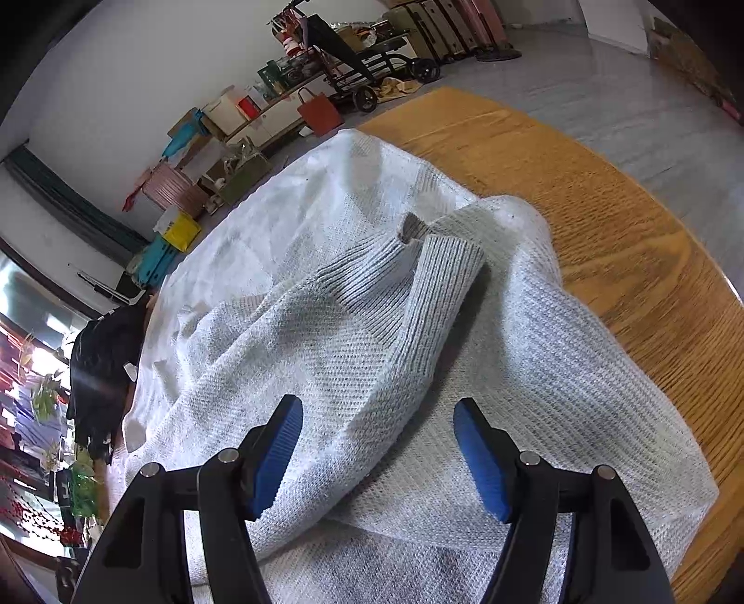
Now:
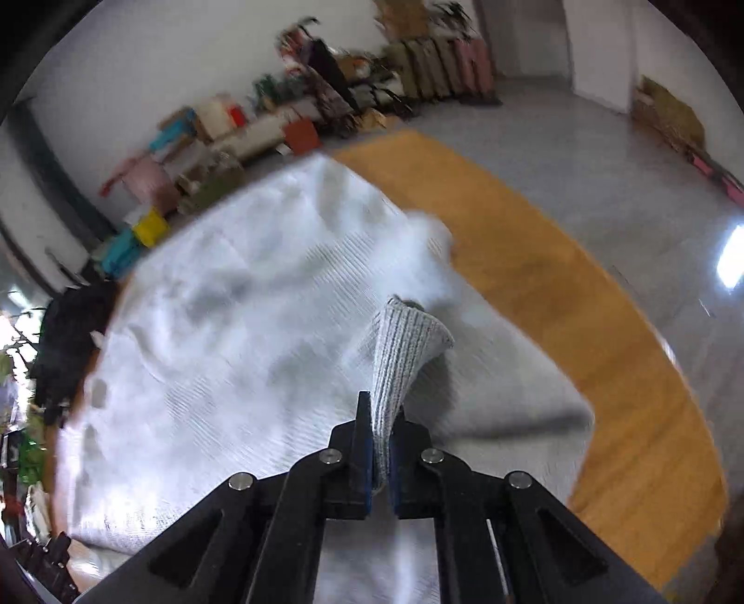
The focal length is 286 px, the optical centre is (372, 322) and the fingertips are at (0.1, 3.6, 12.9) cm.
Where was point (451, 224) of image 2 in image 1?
[536, 202]
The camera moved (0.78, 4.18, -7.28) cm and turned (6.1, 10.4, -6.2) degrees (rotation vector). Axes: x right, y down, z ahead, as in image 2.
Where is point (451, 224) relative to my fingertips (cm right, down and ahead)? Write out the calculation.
In image 1: (536, 202)
Lens distortion: too large to triangulate
Estimated depth ~ 27.3 cm
Right of the camera ~ 8.1 cm
Down from the camera ~ -10.0 cm
Offset = (right, down, depth) - fingertips = (8.1, -10.0, 27.3) - (0.1, 3.6, 12.9) = (8.0, -13.6, 14.4) cm
Between the fingers? no
